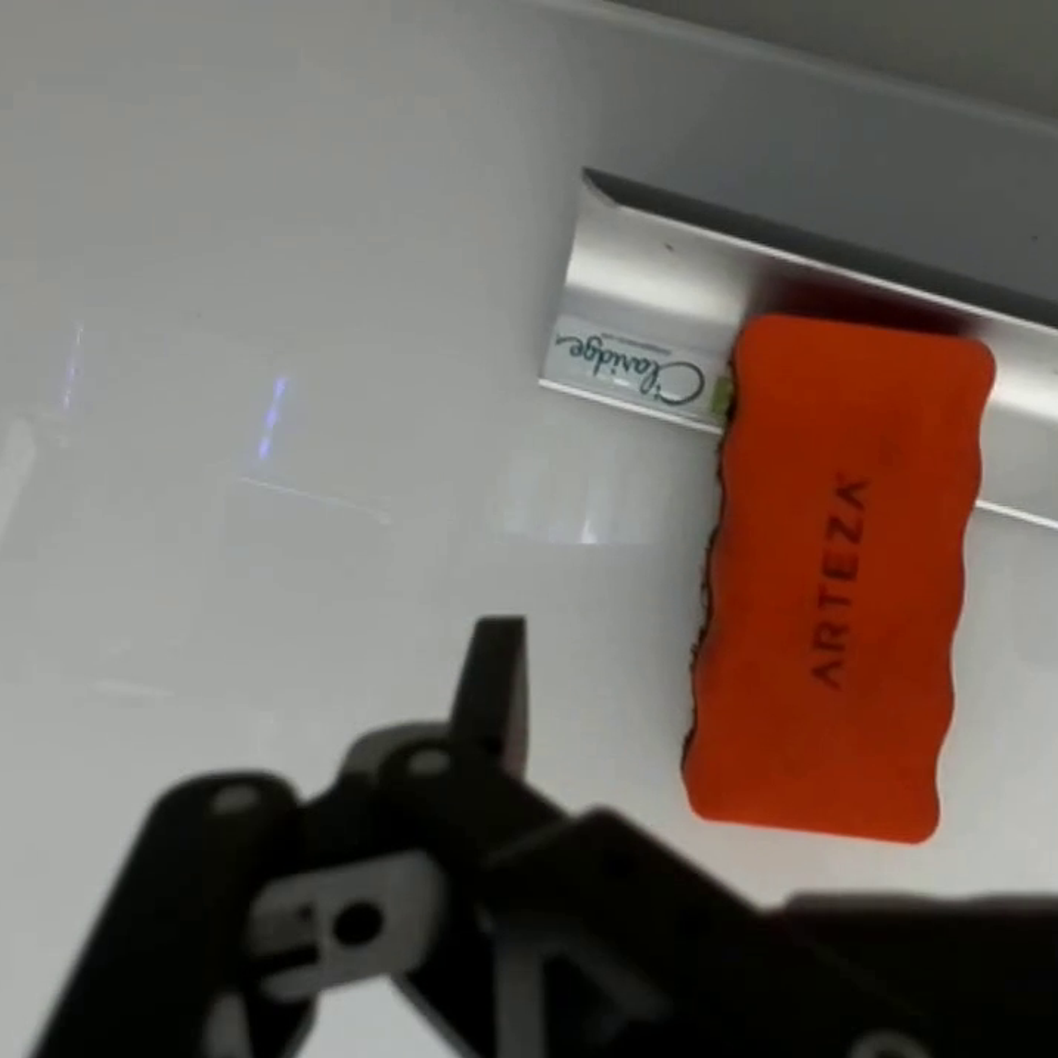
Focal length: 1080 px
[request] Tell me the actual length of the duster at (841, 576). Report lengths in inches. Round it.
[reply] 4
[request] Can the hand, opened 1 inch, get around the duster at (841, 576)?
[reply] No.
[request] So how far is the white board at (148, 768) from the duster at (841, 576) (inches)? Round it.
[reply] 8
